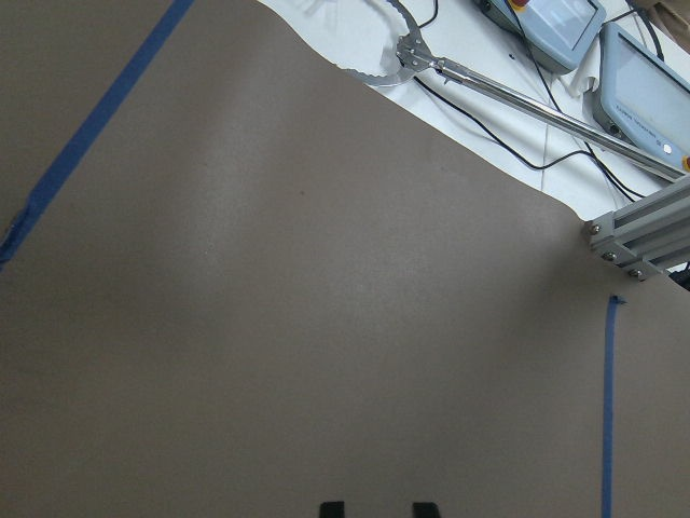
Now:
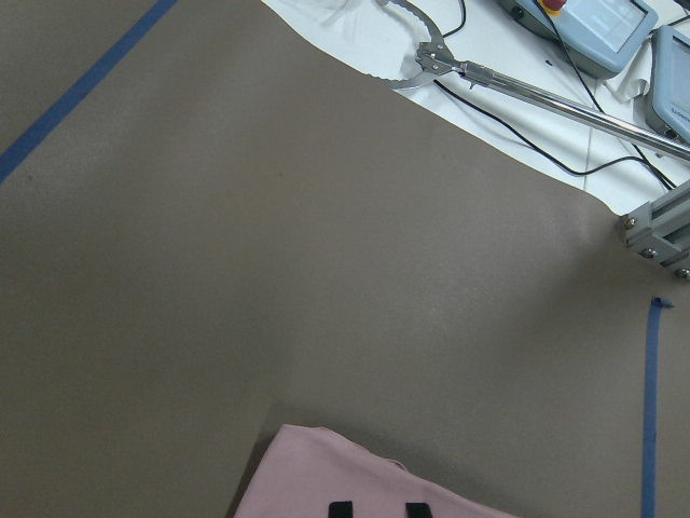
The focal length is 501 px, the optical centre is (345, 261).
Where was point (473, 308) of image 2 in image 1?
[471, 313]
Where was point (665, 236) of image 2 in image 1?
[625, 244]
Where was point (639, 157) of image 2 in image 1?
[588, 151]
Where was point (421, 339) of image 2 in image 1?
[430, 345]
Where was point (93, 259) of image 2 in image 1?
[141, 286]
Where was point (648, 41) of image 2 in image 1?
[597, 36]
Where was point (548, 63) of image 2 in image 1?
[511, 56]
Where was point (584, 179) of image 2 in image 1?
[542, 173]
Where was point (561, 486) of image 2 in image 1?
[543, 464]
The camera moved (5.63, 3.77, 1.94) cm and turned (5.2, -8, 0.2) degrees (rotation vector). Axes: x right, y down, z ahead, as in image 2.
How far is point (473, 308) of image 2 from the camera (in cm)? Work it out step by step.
In image 1: (471, 313)
Lens distortion: small
With the camera's turn undone = (471, 313) rotated by (-5.2, 8, -0.2) degrees = (551, 363)
Parallax in x = 551 − 473 = 78 px
Pixels from centre = 551 − 345 = 206 px
Depth = (focal length × move right − pixels from centre × move ahead) ÷ parallax = (501 × 5.63 − 206 × 1.94) ÷ 78 = (2820.63 − 399.64) ÷ 78 = 2420.99 ÷ 78 = 31.0 cm
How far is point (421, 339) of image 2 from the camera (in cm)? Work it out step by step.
In image 1: (430, 345)
Lens distortion: small
With the camera's turn undone = (430, 345) rotated by (-5.2, 8, -0.2) degrees = (507, 396)
Parallax in x = 507 − 421 = 86 px
Pixels from centre = 507 − 345 = 162 px
Depth = (focal length × move right − pixels from centre × move ahead) ÷ parallax = (501 × 5.63 − 162 × 1.94) ÷ 86 = (2820.63 − 314.28) ÷ 86 = 2506.35 ÷ 86 = 29.1 cm
